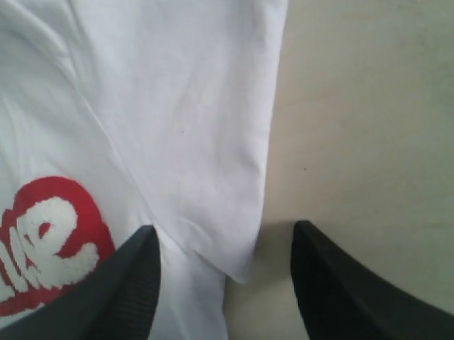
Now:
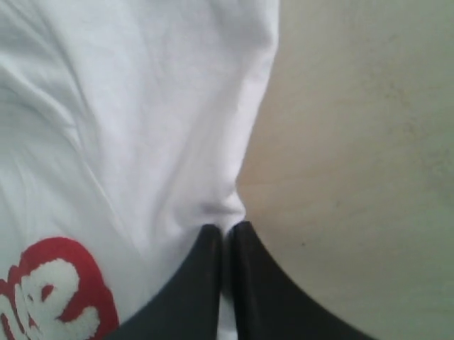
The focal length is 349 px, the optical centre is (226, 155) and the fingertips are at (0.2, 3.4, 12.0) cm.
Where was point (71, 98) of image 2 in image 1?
[66, 22]
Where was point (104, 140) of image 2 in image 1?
[100, 68]
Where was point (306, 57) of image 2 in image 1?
out of view
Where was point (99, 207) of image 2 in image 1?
[97, 142]
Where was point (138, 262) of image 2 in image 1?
[136, 194]
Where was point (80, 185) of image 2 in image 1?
[76, 120]
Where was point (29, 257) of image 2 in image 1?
[24, 196]
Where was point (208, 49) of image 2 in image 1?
out of view
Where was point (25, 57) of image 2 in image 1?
out of view
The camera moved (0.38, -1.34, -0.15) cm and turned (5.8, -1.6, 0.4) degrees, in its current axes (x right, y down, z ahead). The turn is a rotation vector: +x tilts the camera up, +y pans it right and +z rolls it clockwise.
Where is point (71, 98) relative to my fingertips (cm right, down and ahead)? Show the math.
Same point in image 1: (66, 22)
Lens distortion: small
Corrected for the turn = (66, 22) rotated by (-5.8, 1.6, -0.4) degrees = (82, 63)
Parallax in y = 63 - 98 = -35 px
Pixels from centre = 63 - 155 = -92 px
Depth = (focal length × move down - pixels from centre × move ahead) / parallax = (349 × (-1.34) - (-92) × (-0.15)) / (-35) = (-467.66 - 13.8) / (-35) = -481.46 / (-35) = 13.8 cm
Right of the camera = (x - centre x) × depth / focal length = (71 - 226) × 13.8 / 349 = -6.1 cm
Down from the camera = (y - centre y) × depth / focal length = (98 - 155) × 13.8 / 349 = -2.3 cm
Offset = (right, down, depth) - fingertips = (-6.1, -2.3, 13.8) - (0.2, 3.4, 12.0) = (-6.3, -5.7, 1.8) cm
Would closing now pinch that exact spot? no
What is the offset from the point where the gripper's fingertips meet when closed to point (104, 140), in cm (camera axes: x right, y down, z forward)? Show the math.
Same point in image 1: (100, 68)
Lens distortion: small
Corrected for the turn = (100, 68) rotated by (-5.8, 1.6, -0.4) degrees = (113, 106)
Parallax in y = 106 - 140 = -34 px
Pixels from centre = 106 - 155 = -49 px
Depth = (focal length × move down - pixels from centre × move ahead) / parallax = (349 × (-1.34) - (-49) × (-0.15)) / (-34) = (-467.66 - 7.35) / (-34) = -475.01 / (-34) = 14.0 cm
Right of the camera = (x - centre x) × depth / focal length = (104 - 226) × 14.0 / 349 = -4.9 cm
Down from the camera = (y - centre y) × depth / focal length = (140 - 155) × 14.0 / 349 = -0.6 cm
Offset = (right, down, depth) - fingertips = (-4.9, -0.6, 14.0) - (0.2, 3.4, 12.0) = (-5.1, -4.0, 2.0) cm
Would closing now pinch that exact spot? no
